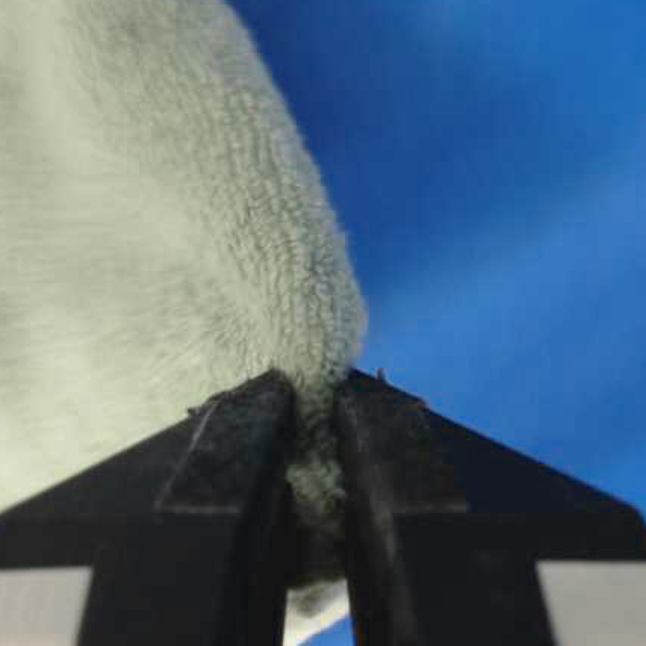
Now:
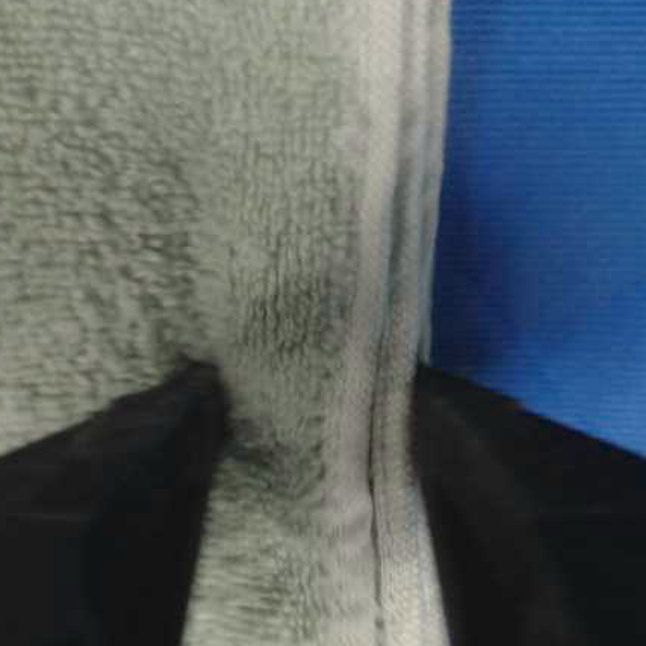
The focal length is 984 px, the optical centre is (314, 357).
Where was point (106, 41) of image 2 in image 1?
out of view
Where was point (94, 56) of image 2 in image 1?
out of view
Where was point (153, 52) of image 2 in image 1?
out of view
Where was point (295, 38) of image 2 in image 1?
out of view
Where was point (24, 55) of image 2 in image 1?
out of view
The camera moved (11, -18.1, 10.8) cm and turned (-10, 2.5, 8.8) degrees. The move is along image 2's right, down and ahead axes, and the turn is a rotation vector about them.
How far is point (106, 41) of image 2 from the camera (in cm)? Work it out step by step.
Match in image 1: out of view, so can't triangulate
Depth ≈ 15.0 cm
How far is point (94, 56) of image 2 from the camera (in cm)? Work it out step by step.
Match in image 1: out of view, so can't triangulate
Depth ≈ 15.1 cm
